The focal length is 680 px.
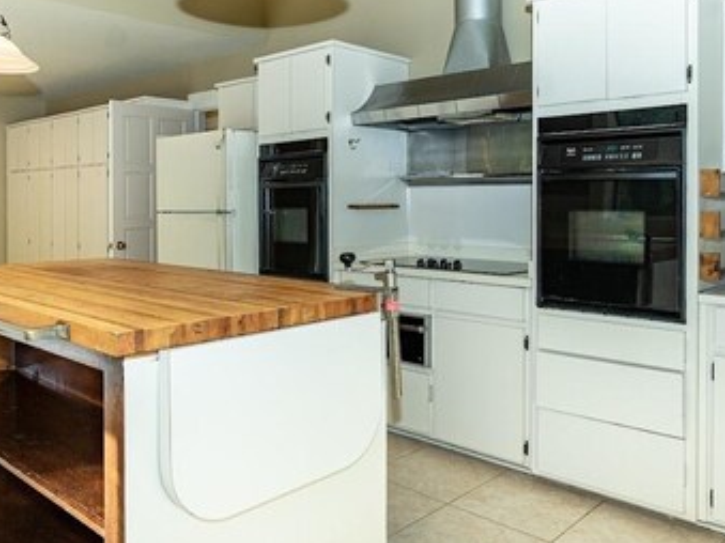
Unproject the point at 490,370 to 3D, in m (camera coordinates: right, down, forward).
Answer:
(0.64, 0.49, 3.33)

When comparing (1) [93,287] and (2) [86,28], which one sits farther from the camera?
(2) [86,28]

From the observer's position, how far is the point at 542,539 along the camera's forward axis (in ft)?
8.77

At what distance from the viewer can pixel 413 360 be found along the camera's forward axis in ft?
12.1

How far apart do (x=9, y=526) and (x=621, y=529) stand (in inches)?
92.6

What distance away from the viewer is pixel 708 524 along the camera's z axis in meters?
2.63

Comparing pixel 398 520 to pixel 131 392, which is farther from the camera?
pixel 398 520

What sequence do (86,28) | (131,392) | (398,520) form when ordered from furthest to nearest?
1. (86,28)
2. (398,520)
3. (131,392)

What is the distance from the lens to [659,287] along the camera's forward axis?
2656 mm

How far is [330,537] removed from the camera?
2114 millimetres

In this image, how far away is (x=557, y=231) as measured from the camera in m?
2.99

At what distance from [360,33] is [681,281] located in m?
3.16

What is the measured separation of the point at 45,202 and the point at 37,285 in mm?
5792

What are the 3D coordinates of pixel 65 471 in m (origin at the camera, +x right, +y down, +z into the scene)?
(-0.86, 0.58, 2.08)

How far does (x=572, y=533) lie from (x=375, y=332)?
1.30 meters

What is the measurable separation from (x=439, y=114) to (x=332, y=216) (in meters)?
0.91

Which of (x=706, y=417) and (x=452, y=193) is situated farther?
(x=452, y=193)

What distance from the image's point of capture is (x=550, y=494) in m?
3.08

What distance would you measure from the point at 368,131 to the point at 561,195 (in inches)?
61.9

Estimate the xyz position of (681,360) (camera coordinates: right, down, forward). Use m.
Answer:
(1.27, 0.35, 2.63)

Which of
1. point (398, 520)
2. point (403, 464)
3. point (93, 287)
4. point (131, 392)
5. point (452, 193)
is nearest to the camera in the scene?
point (131, 392)

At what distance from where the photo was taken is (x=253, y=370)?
1.80 meters

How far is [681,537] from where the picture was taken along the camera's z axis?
8.70 ft
